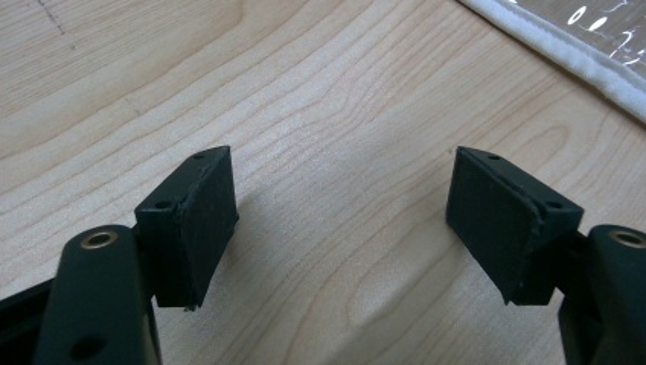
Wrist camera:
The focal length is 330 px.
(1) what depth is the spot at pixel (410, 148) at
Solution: 11 cm.
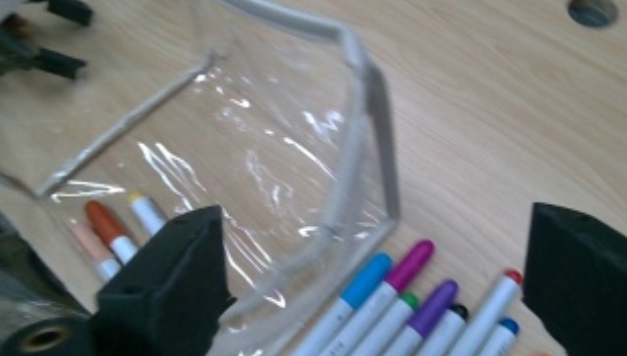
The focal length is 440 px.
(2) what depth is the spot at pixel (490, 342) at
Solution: 29 cm.
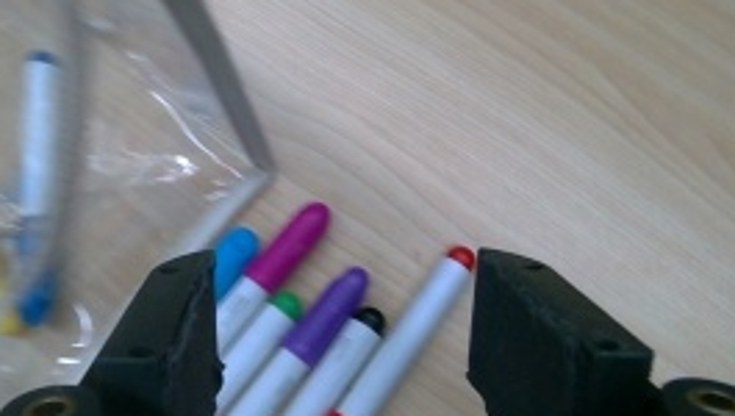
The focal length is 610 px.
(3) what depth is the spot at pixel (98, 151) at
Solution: 28 cm.
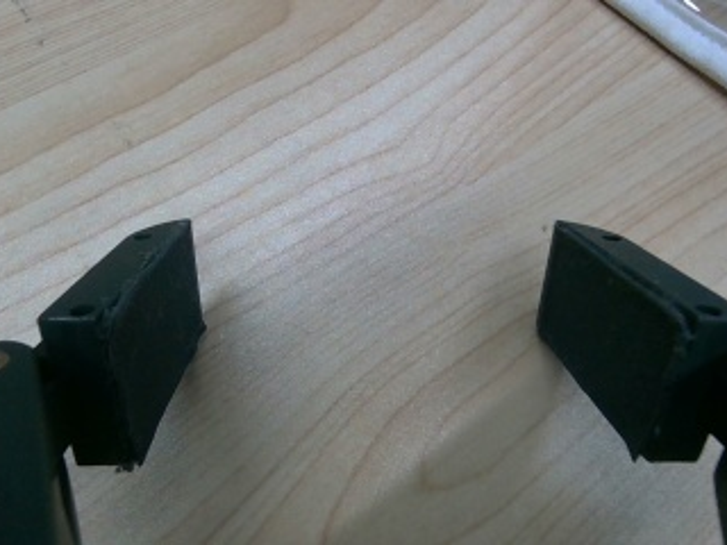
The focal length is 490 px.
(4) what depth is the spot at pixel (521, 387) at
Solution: 10 cm.
